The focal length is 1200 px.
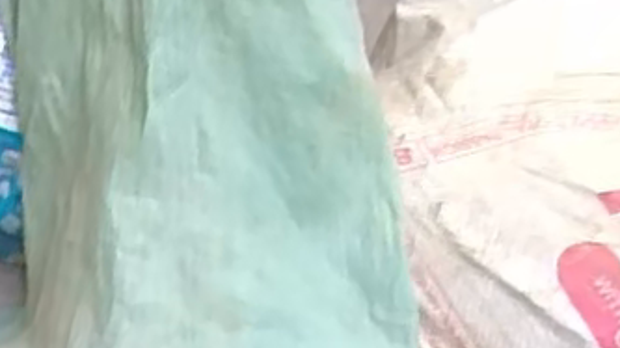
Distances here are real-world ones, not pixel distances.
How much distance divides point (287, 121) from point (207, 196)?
6.8 cm

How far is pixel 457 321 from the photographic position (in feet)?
2.494

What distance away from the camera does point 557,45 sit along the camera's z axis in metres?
0.877

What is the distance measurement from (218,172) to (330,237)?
0.272ft

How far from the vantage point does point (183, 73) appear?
28.20 inches

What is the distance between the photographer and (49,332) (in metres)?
0.721

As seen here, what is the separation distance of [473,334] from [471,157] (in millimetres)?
115

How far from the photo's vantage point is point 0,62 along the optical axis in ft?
2.503

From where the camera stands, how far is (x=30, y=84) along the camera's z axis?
753 mm

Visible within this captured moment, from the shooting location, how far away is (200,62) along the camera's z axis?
0.715 m

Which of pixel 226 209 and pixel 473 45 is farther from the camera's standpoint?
pixel 473 45

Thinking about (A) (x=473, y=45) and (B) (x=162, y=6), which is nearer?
(B) (x=162, y=6)

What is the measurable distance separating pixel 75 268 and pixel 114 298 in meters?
0.042

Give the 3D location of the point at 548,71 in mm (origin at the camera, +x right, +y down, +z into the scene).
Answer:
(171, -73, 858)

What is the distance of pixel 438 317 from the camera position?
0.766 metres

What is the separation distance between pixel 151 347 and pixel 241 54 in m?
0.179

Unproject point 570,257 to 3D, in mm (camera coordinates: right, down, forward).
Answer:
(160, 51, 736)

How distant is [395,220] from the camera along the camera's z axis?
0.762 m

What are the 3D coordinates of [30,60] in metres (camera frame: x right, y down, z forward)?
(-0.174, -0.071, 0.755)

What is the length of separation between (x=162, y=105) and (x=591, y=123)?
304 millimetres
